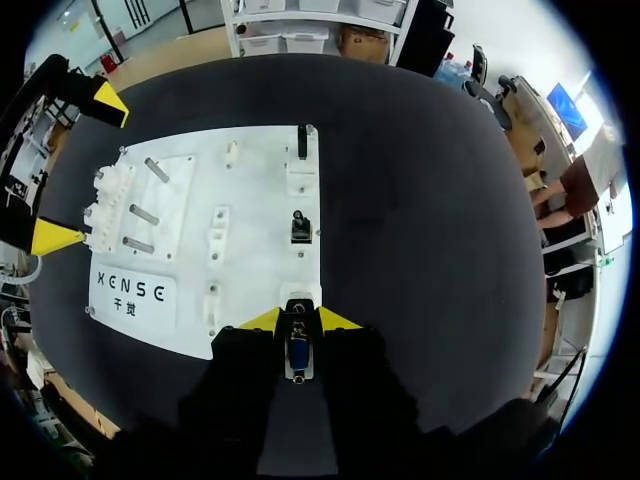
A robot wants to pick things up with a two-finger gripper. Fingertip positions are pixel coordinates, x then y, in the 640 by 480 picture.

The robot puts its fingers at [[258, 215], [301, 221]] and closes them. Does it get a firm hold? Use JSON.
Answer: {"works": false, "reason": "finger_hits_object"}

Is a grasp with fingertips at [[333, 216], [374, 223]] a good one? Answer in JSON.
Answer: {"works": false, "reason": "misses"}

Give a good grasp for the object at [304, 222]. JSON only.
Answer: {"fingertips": [[279, 231], [322, 231]]}

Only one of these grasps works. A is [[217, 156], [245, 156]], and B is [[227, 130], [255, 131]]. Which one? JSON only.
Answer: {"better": "A", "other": "misses"}

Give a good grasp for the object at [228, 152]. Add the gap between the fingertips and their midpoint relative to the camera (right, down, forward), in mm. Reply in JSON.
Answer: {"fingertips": [[217, 154], [247, 155]], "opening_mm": 36, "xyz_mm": [-82, -86, 209]}

